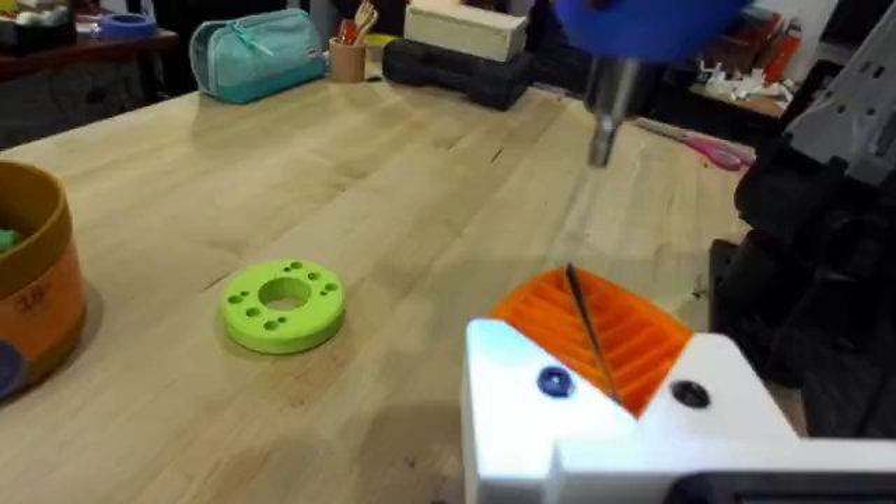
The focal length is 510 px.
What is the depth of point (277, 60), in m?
0.71
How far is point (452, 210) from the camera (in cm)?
53.8
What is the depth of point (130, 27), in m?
1.23
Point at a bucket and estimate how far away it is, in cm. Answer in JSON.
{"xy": [30, 280], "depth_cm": 26.9}
